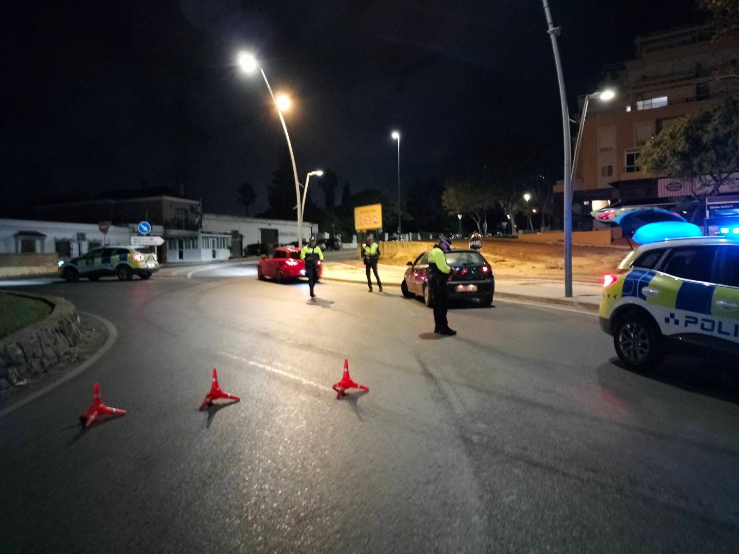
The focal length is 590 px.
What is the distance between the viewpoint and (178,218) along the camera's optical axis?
57.2 meters

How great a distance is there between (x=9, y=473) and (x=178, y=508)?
1.65 m

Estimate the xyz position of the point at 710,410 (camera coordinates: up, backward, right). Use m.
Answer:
(-1.30, -5.69, 3.32)

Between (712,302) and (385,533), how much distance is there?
15.5 ft

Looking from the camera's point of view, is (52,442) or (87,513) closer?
(87,513)

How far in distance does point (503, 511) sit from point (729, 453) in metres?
2.22

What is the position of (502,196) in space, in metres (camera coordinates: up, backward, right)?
(7.53, -54.69, 12.44)

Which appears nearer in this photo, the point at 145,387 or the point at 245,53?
the point at 145,387

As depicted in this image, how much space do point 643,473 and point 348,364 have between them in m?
4.49

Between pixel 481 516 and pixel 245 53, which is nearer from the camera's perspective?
pixel 481 516

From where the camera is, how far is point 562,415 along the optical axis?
18.4 ft

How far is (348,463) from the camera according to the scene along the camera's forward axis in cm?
450

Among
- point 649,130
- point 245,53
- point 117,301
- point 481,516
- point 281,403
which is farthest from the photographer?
point 649,130

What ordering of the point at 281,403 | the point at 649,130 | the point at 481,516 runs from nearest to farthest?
the point at 481,516
the point at 281,403
the point at 649,130

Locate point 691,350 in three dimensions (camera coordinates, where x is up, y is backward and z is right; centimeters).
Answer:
(-81, -649, 357)

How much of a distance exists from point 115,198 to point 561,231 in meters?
42.1

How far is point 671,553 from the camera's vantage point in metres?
3.16

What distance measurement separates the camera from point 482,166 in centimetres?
5341

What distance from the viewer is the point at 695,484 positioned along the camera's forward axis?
401 cm

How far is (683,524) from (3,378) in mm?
7282

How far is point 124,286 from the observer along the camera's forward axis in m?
22.2

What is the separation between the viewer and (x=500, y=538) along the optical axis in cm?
334

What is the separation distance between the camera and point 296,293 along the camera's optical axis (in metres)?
18.6
